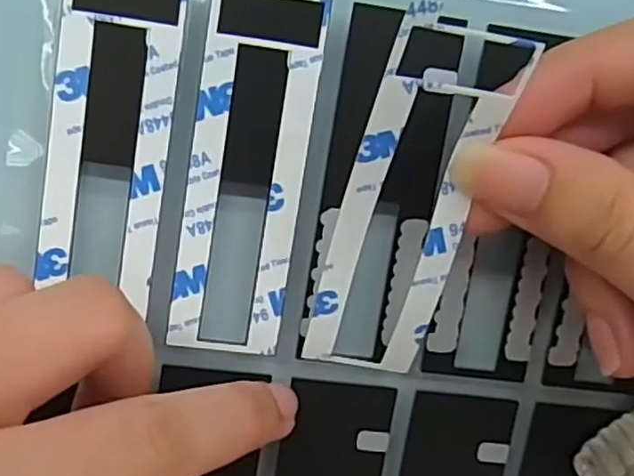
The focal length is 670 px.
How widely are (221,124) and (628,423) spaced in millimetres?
132

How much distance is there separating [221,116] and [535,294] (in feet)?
0.301

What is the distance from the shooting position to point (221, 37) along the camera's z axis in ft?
0.495

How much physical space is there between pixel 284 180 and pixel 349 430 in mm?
68

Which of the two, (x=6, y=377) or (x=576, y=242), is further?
(x=576, y=242)

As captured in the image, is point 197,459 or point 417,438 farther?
point 417,438

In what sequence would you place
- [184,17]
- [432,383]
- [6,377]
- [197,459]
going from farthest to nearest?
1. [432,383]
2. [184,17]
3. [197,459]
4. [6,377]

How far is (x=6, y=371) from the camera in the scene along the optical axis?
0.107m

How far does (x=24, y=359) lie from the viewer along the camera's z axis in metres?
0.109

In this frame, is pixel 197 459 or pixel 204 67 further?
pixel 204 67

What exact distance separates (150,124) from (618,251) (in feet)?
0.327

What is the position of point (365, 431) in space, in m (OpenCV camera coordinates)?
(0.012, 0.050, 0.179)

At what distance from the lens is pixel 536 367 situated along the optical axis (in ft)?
0.606

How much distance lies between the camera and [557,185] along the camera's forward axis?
0.138 meters

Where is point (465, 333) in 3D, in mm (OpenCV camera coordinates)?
(40, 26, 193)

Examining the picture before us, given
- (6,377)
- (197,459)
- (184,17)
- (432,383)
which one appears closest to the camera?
(6,377)

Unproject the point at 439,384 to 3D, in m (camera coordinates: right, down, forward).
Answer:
(0.031, 0.038, 0.181)

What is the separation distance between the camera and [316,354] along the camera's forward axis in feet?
0.558

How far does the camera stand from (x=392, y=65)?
0.428ft

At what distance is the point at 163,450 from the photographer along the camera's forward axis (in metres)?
0.119

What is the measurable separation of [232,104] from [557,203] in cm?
7.3

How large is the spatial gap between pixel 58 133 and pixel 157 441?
73 millimetres

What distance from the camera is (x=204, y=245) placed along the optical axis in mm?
160
